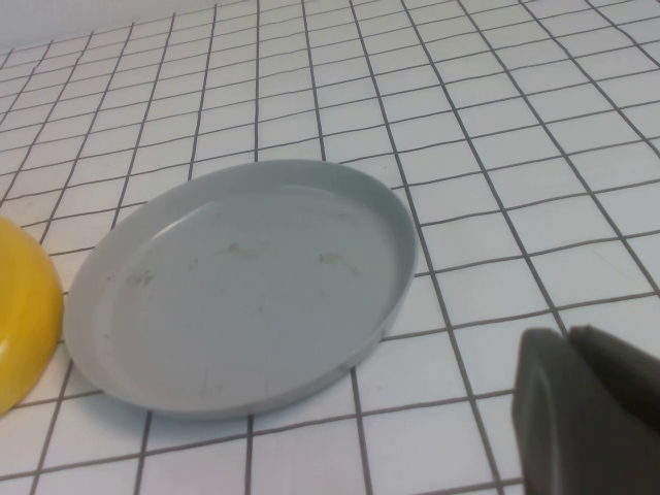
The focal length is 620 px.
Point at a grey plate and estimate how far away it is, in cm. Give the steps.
Pixel: (239, 293)
Edge pixels: (74, 358), (412, 223)
Apparent size = sqrt((412 - 74)^2 + (358 - 223)^2) = 364 px
Actual size: about 18.5 cm
Distance = focal length * actual size / apparent size = 620 * 18.5 / 364 = 31.5 cm
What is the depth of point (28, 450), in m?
0.293
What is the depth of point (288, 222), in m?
0.380
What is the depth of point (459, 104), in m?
0.454
